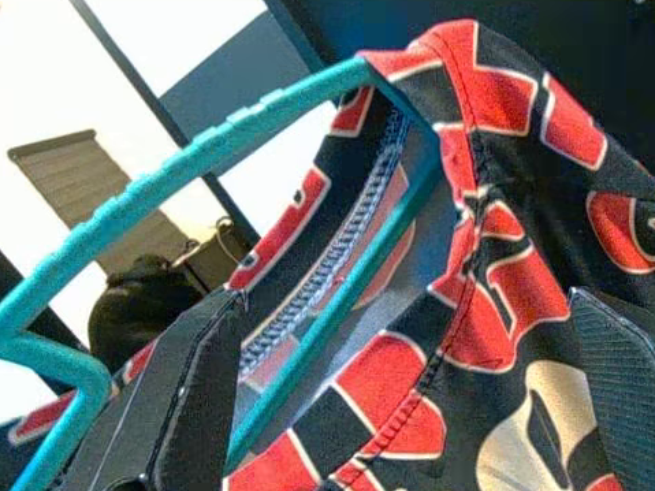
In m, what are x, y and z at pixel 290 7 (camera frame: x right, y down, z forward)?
(-0.068, -0.428, 0.986)

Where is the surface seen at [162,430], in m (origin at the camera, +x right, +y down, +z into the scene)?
(-0.022, 0.024, 0.075)

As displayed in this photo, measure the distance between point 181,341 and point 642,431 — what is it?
7.3 cm

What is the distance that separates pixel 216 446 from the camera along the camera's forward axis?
8.8cm

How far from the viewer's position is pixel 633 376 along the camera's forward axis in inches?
3.23

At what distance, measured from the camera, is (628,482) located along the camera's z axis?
3.38 inches

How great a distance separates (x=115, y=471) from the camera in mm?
69

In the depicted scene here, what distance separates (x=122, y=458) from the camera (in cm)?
7.1

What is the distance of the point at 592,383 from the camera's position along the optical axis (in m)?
0.095

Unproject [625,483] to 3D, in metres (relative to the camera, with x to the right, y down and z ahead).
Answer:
(0.048, 0.038, 0.086)

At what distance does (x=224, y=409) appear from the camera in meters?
0.094

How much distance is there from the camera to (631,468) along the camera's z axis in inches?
3.34

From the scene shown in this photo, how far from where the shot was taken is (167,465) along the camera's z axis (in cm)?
7.2
